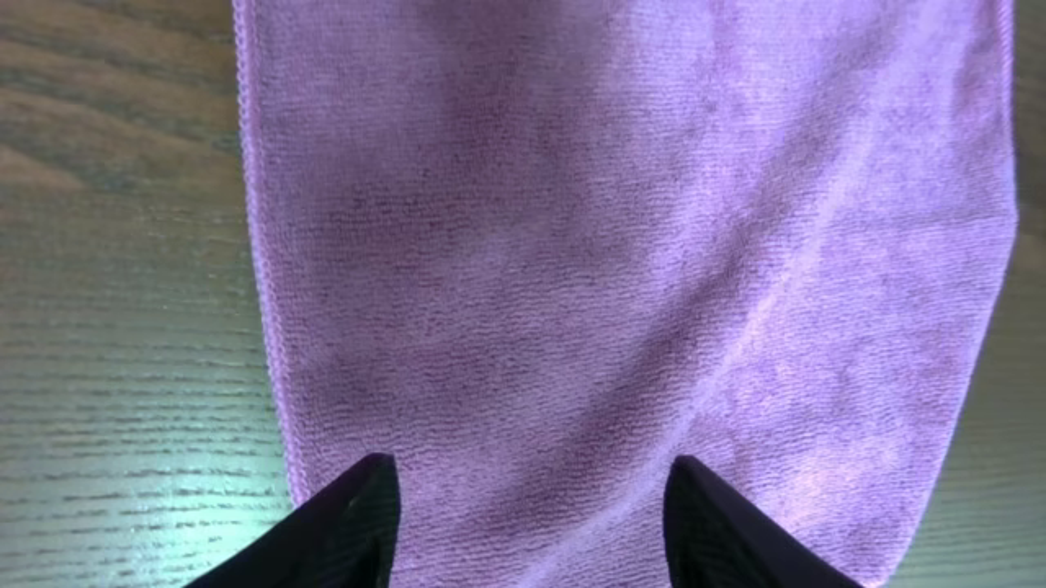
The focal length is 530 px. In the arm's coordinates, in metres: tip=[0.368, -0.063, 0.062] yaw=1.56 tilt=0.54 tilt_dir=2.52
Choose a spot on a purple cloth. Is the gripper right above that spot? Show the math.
Purple cloth: pixel (633, 221)
Spot straight below the gripper: (447, 399)
Gap right in the picture ≈ 0.061 m
Gap up in the picture ≈ 0.058 m
Picture right, in the arm's axes = (cos(yaw), sin(yaw)) = (cos(1.56), sin(1.56)) = (0.011, 1.000)
Picture up, in the arm's axes = (-sin(yaw), cos(yaw)) = (-1.000, 0.011)
Move = gap right · picture right + gap up · picture up = 0.061 · (0.011, 1.000) + 0.058 · (-1.000, 0.011) = (-0.057, 0.062) m
Target = tip + move = (0.368, -0.063) + (-0.057, 0.062) = (0.311, -0.001) m
Distance to move = √((-0.057)² + 0.062²) = 0.084 m
Lined up (within 0.02 m)? 0.084 ≥ 0.02, so no
